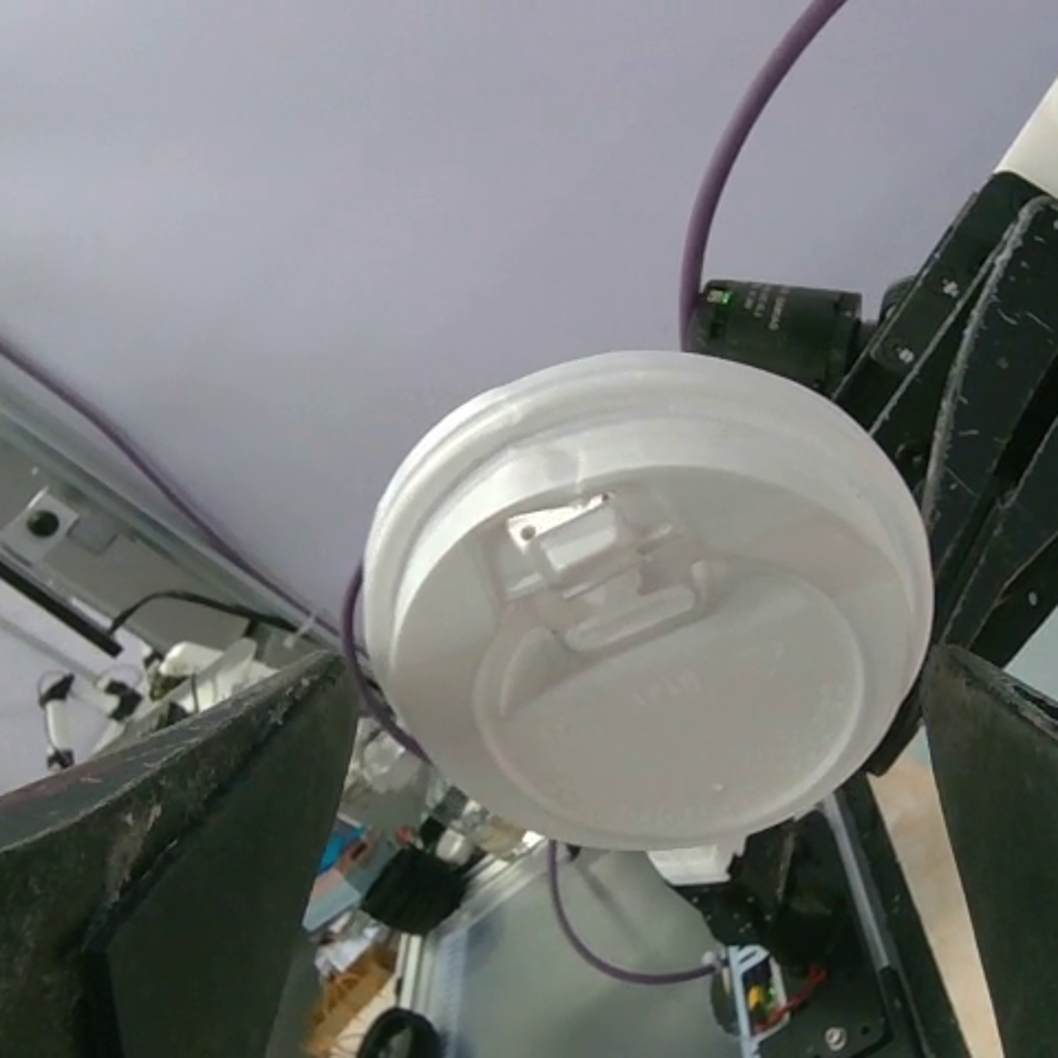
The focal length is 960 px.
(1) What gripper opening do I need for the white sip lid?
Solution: approximately 3.3 in
